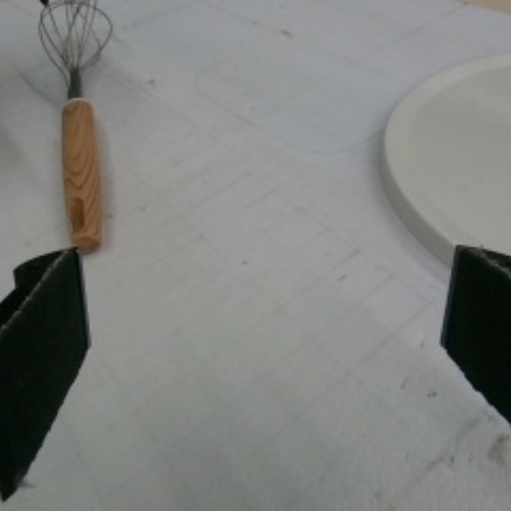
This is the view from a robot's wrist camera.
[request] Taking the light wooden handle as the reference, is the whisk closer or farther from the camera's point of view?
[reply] farther
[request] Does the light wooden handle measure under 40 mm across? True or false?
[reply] true
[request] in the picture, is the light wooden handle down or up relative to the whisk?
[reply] down
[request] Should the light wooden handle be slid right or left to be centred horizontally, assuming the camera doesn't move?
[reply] right
